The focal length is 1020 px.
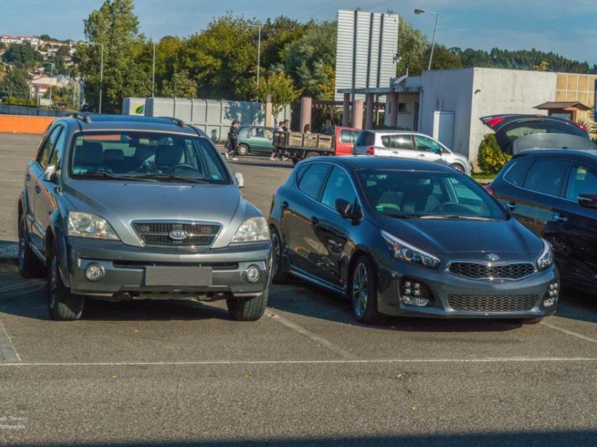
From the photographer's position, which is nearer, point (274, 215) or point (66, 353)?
point (66, 353)

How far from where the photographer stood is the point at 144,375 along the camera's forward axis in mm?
6762

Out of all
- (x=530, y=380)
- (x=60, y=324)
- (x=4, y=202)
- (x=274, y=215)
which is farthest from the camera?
(x=4, y=202)

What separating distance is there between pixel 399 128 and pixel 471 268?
43119 millimetres

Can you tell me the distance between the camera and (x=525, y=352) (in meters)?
8.02

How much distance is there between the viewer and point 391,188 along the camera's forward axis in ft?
32.1

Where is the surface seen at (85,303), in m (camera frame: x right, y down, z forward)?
(-1.97, 0.74, 9.48)

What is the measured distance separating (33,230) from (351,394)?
15.5 feet

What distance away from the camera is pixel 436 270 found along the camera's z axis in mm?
8504

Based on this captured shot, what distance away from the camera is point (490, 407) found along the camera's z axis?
6.24 meters

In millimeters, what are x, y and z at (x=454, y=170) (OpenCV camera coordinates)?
(1608, -545, 10510)

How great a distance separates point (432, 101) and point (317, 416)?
41.1 meters

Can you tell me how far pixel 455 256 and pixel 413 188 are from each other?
145 centimetres

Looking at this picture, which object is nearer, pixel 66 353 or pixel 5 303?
pixel 66 353

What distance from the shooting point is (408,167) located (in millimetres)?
10215

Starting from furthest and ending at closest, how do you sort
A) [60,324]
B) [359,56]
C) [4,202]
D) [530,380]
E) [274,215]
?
[359,56] > [4,202] > [274,215] > [60,324] > [530,380]

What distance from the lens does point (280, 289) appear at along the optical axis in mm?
10891

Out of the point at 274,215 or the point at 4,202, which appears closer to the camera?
the point at 274,215

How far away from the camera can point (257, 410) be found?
5.98 metres

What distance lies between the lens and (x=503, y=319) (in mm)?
9212

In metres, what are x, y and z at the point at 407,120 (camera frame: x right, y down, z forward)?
(5.63, -5.32, 52.57)

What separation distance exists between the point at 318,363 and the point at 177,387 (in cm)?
127

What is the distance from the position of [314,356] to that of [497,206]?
3175 mm
